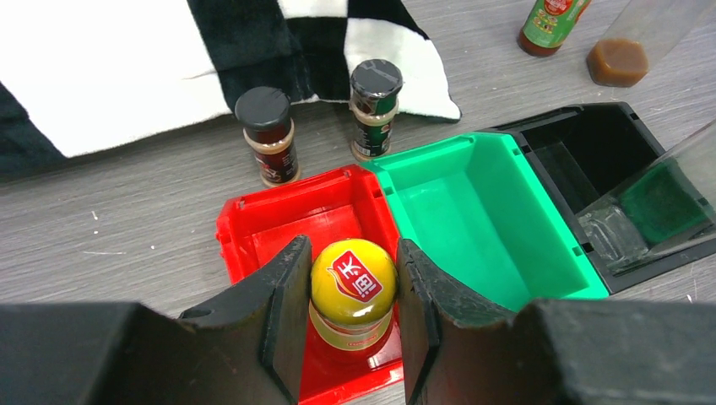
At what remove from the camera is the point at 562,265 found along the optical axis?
0.892 feet

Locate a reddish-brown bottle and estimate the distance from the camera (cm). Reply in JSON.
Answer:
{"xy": [353, 281], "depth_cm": 12.1}

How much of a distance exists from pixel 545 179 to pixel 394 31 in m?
0.18

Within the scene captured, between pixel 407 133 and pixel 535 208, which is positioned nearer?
pixel 535 208

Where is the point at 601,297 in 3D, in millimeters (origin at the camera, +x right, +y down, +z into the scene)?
(168, 64, 249)

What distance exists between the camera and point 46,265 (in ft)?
1.04

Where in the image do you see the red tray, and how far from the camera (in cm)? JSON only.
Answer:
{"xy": [279, 215], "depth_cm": 32.4}

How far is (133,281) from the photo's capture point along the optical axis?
0.31 metres

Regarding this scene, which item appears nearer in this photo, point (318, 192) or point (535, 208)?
point (535, 208)

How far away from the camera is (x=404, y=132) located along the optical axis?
39.3cm

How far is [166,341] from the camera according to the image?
4.2 cm

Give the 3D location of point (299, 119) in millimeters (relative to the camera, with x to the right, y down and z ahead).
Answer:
(-63, -92, 394)

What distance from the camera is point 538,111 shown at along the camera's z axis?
416mm

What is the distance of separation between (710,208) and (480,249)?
6.36 inches

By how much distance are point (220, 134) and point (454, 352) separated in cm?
37.2

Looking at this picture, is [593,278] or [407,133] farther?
[407,133]

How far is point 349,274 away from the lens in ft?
0.40

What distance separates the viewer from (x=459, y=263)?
33.2cm

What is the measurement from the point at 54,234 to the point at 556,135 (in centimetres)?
49.6
